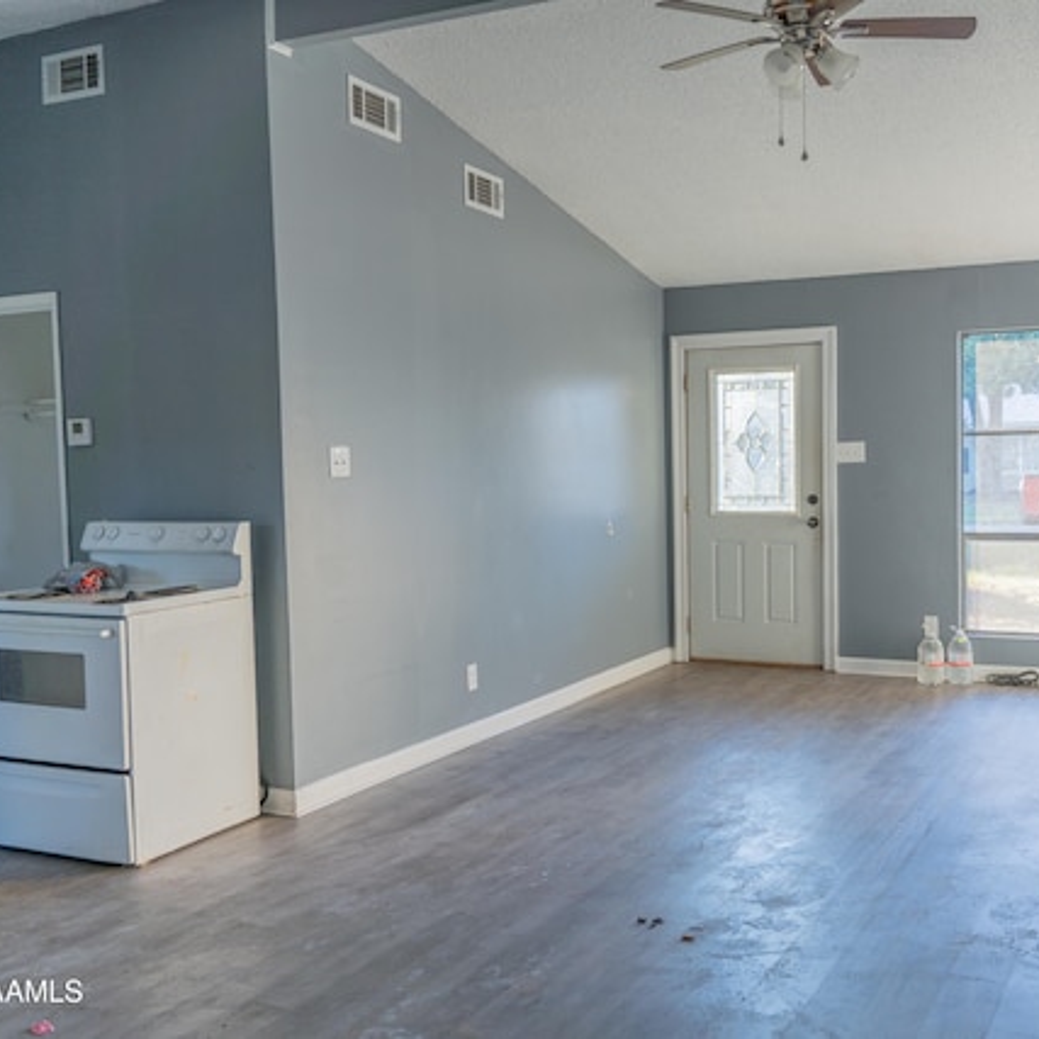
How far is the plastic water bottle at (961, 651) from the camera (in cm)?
641.8
